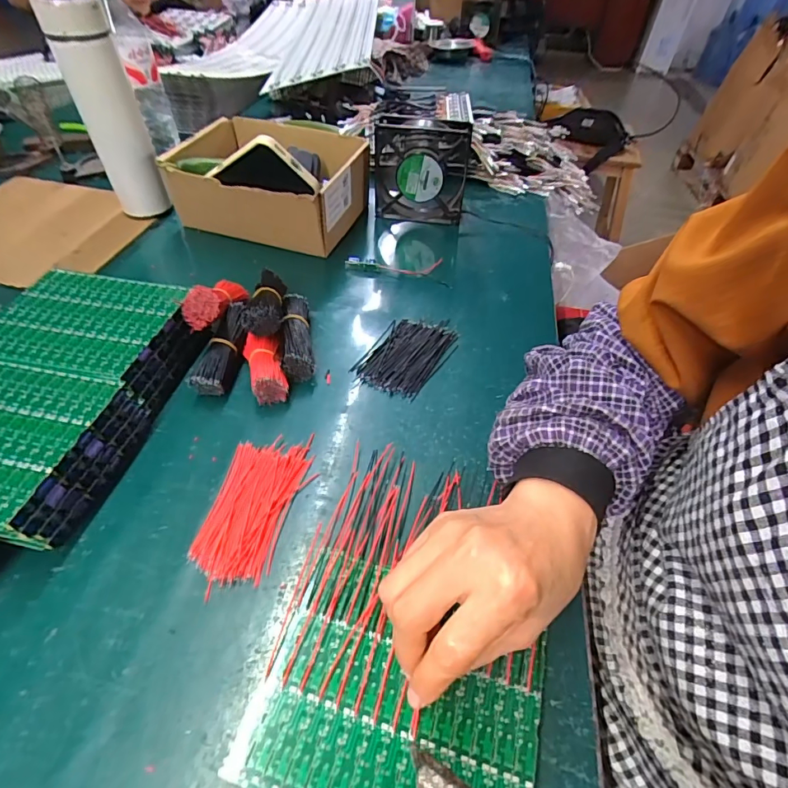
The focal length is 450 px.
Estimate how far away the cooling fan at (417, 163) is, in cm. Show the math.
Opposite edges: (422, 117), (422, 223)
True size ≈ 14.3 cm
Apparent size = 223 - 117 = 106 px
Distance = focal length × true size / apparent size = 450 × 14.3 / 106 = 60.7 cm
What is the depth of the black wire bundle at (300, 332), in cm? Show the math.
Opposite edges: (291, 293), (300, 383)
True size ≈ 9.2 cm
Apparent size = √((300 - 291)² + (383 - 293)²) = 90 px
Distance = focal length × true size / apparent size = 450 × 9.2 / 90 = 46.0 cm
